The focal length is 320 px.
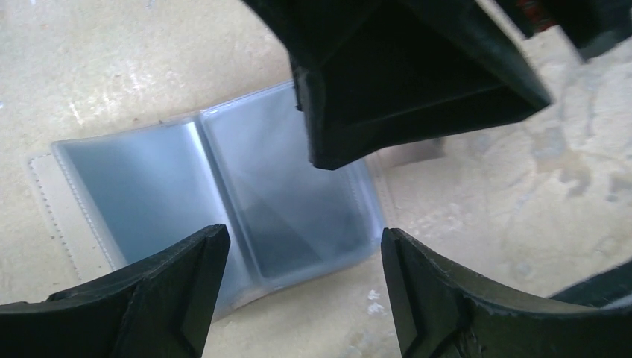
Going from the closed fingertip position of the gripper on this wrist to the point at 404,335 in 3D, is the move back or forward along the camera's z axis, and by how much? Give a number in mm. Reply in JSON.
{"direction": "back", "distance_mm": 36}

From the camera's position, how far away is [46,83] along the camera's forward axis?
16.0cm

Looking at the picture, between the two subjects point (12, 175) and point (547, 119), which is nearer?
point (12, 175)

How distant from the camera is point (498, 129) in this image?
0.612 ft

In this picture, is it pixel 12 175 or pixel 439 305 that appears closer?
pixel 439 305

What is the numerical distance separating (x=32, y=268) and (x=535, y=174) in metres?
0.28

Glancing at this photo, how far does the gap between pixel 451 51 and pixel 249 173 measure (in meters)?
0.11

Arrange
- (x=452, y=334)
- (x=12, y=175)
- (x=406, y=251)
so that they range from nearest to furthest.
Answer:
(x=452, y=334) < (x=406, y=251) < (x=12, y=175)

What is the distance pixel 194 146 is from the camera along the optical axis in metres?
0.16

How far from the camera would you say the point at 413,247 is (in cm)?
11.2

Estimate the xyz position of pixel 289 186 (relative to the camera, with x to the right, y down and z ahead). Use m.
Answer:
(-0.016, 0.002, 0.160)

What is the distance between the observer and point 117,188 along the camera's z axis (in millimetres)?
143

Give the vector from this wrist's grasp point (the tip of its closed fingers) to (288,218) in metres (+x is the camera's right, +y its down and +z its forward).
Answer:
(-0.009, -0.006, 0.013)

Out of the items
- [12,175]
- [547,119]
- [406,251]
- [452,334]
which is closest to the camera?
[452,334]

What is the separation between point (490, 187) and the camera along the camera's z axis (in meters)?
0.19

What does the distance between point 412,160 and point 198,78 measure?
0.409 ft

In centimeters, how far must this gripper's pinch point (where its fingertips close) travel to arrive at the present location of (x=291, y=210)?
1.8

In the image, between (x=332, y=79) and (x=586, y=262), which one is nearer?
(x=332, y=79)

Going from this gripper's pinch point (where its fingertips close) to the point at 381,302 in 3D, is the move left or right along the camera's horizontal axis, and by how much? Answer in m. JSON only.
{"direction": "right", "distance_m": 0.043}

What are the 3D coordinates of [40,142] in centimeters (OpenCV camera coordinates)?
(-14.3, -2.0, 16.1)

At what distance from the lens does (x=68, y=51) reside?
16.0 centimetres

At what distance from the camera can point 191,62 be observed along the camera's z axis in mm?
167

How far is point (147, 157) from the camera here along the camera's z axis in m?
0.15

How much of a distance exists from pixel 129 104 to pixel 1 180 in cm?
7.3

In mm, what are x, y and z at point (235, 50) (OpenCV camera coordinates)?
(-46, -70, 169)

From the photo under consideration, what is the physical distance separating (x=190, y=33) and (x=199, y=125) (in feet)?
0.17

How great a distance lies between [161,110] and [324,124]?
113mm
